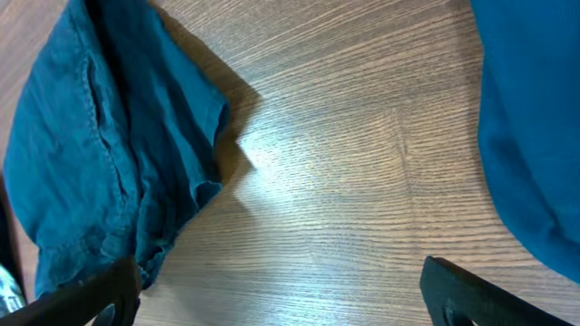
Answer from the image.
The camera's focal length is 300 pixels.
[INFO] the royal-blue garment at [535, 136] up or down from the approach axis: up
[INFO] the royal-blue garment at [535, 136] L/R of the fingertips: right
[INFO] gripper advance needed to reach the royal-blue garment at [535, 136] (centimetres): 5.3
